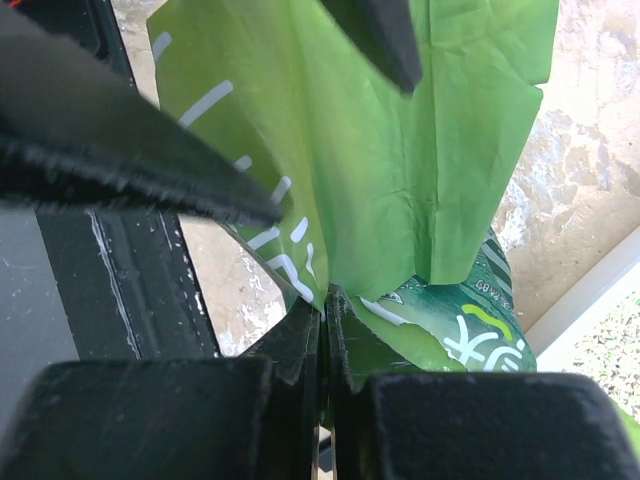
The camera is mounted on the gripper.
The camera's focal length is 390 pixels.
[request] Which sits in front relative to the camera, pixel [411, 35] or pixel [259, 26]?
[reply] pixel [411, 35]
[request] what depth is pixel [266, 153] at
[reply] roughly 11.2cm
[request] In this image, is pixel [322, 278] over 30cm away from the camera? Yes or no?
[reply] no
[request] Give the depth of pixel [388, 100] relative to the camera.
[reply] roughly 13.7cm
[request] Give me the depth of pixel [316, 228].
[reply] roughly 12.2cm
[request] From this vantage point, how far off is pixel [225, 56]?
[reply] roughly 10.5cm
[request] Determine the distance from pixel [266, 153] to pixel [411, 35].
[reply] roughly 5.1cm
